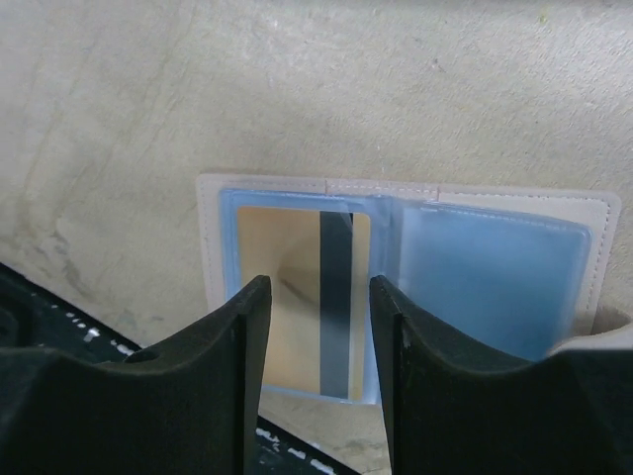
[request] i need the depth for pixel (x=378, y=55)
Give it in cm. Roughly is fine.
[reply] About 14 centimetres
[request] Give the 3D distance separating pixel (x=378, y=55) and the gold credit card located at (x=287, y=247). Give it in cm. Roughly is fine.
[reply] About 8 centimetres
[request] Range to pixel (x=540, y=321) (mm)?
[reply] About 149 millimetres
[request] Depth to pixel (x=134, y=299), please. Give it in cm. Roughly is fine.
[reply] About 20 centimetres
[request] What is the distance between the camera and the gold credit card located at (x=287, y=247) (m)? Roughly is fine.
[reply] About 0.17 metres
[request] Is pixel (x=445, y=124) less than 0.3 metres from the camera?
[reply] Yes
